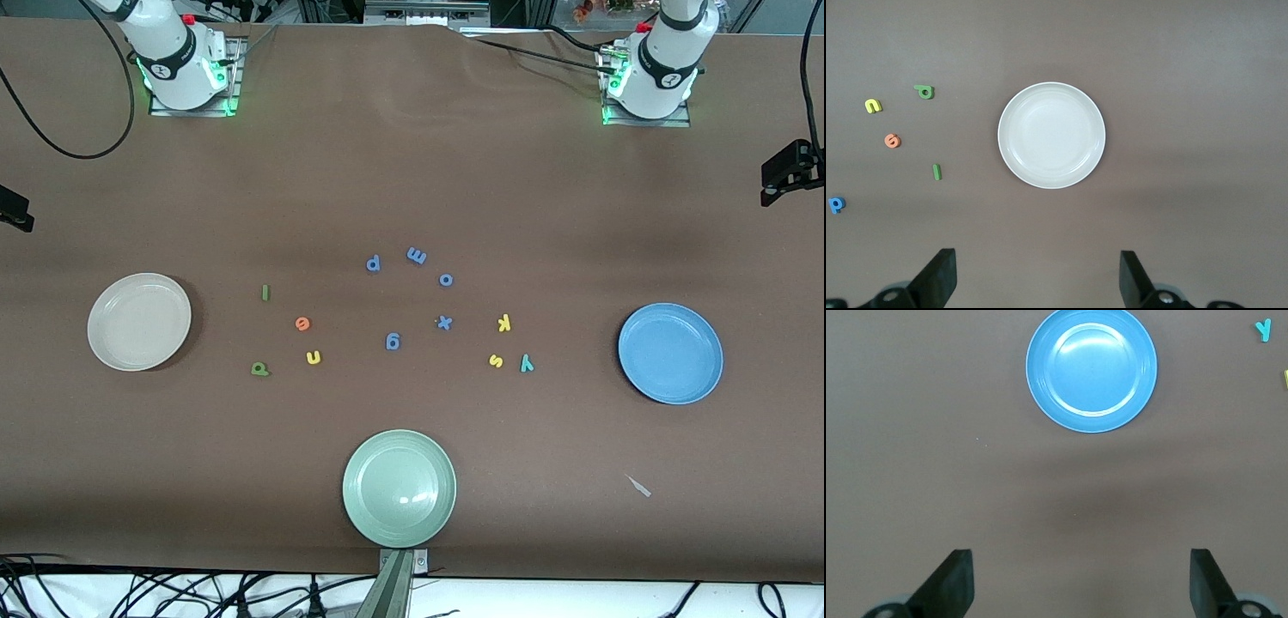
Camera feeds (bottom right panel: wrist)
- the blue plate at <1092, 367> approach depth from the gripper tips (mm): 417
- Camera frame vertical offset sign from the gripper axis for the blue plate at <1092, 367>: up
